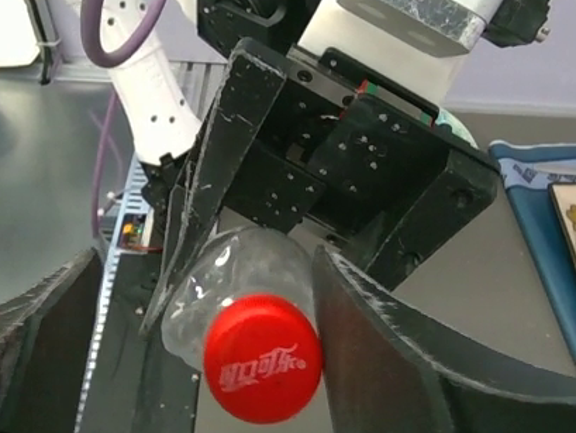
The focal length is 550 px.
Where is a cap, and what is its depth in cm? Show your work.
Pixel: (262, 358)
Edges: (263, 294), (263, 423)
Size in pixels = 423 - 294 = 129 px
Real size ≈ 3.1 cm
Depth = focal length * real size / size in pixels = 550 * 3.1 / 129 = 13.2 cm
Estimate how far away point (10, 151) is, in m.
0.79
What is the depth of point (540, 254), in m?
0.66
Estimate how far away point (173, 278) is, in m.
0.22
